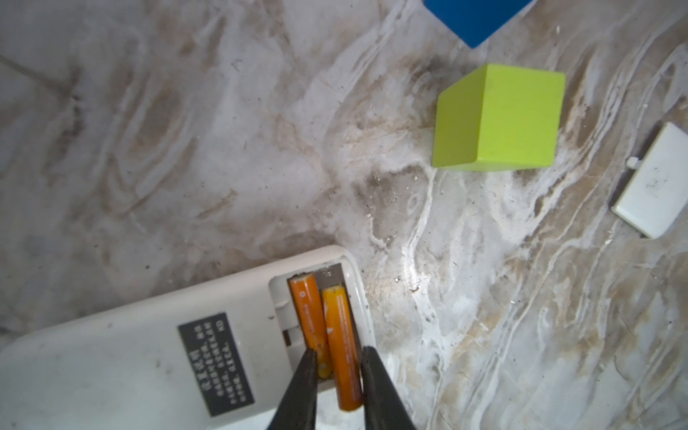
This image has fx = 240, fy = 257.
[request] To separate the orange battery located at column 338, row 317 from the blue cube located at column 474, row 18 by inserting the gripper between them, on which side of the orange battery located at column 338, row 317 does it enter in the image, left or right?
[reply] right
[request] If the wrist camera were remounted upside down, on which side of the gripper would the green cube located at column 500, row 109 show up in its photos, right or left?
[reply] left
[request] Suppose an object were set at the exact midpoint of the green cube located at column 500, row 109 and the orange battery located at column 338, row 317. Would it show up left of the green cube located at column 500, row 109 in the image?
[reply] yes
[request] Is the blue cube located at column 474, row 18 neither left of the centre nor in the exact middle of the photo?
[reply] yes
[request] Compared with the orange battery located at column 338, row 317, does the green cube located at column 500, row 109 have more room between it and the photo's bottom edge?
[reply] yes
